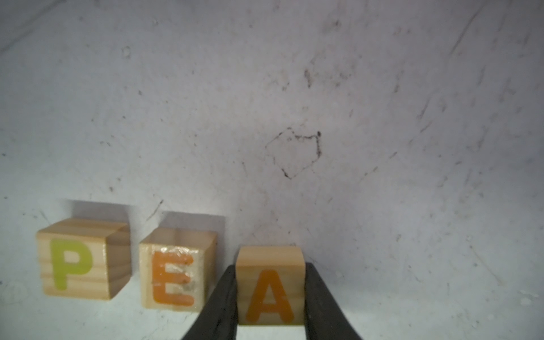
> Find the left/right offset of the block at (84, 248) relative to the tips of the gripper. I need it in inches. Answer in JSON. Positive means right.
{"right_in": -3.1}
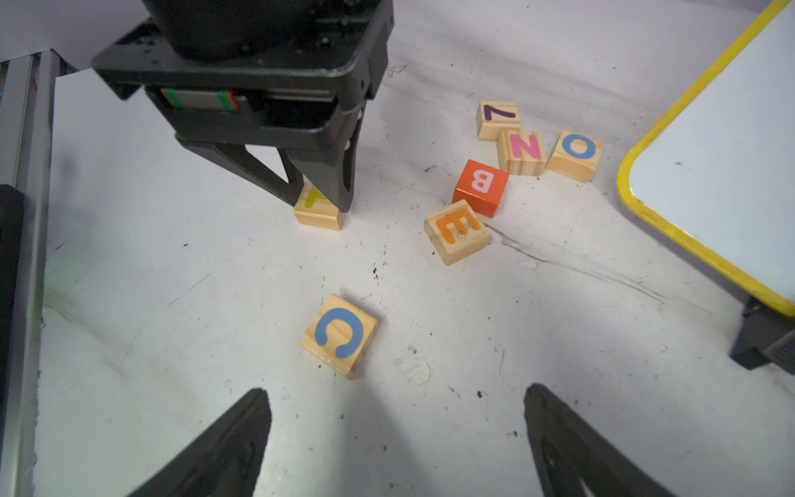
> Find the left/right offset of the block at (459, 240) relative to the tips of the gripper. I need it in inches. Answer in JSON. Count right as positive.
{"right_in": 1.5}
